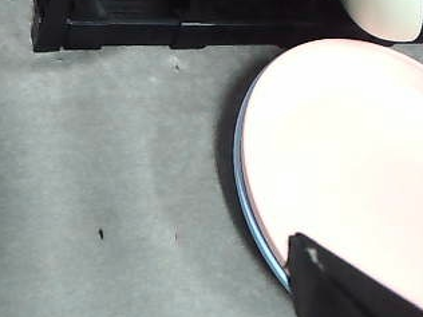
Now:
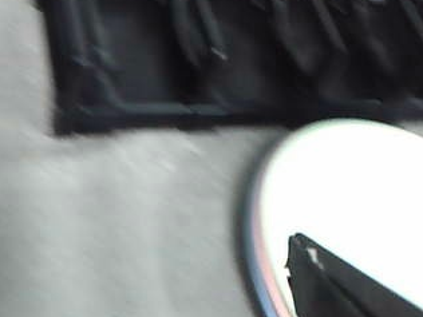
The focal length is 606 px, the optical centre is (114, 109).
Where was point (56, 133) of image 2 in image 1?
[39, 45]
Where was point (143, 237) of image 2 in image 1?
[127, 151]
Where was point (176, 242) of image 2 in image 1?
[160, 157]
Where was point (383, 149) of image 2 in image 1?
[374, 68]
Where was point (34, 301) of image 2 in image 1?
[14, 211]
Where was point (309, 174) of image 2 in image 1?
[298, 92]
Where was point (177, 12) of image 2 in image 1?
out of view
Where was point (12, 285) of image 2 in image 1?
out of view
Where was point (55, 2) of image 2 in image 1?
out of view
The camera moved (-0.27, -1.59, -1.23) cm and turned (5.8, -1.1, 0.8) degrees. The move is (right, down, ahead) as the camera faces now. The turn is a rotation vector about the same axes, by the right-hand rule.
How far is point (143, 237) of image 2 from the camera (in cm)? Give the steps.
Same point in image 1: (127, 151)
Lens distortion: small
With the camera's turn undone = (127, 151) rotated by (-5.8, 1.1, -0.8) degrees = (140, 213)
Shift in y = 213 - 237 = -24 px
Pixels from centre = 213 - 109 = 104 px
Depth = (focal length × move down - pixels from centre × move ahead) / shift = (606 × (-1.59) - 104 × (-1.23)) / (-24) = (-963.54 - (-127.92)) / (-24) = -835.62 / (-24) = 34.8 cm
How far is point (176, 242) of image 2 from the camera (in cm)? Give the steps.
Same point in image 1: (160, 157)
Lens distortion: small
With the camera's turn undone = (160, 157) rotated by (-5.8, 1.1, -0.8) degrees = (174, 219)
Shift in y = 219 - 242 = -23 px
Pixels from centre = 219 - 109 = 110 px
Depth = (focal length × move down - pixels from centre × move ahead) / shift = (606 × (-1.59) - 110 × (-1.23)) / (-23) = (-963.54 - (-135.3)) / (-23) = -828.24 / (-23) = 36.0 cm
